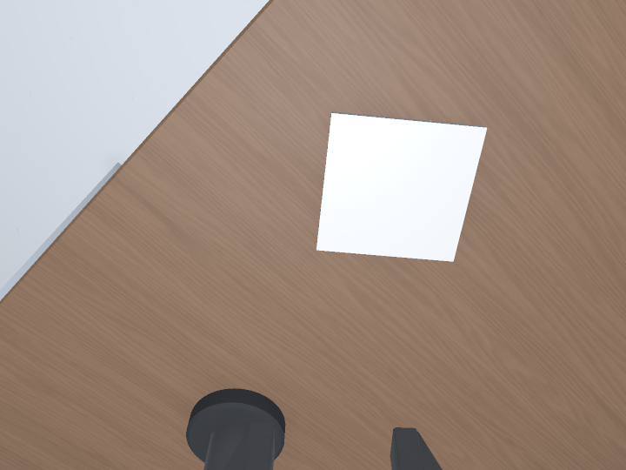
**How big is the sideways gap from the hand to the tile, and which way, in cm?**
Right by 5 centimeters

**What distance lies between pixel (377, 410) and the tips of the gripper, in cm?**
37 centimeters

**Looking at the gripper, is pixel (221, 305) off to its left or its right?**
Left

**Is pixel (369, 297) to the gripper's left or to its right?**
Right

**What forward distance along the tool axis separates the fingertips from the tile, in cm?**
26 centimeters

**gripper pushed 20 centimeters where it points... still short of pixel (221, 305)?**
Yes

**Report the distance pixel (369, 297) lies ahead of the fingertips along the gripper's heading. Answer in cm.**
27 centimeters

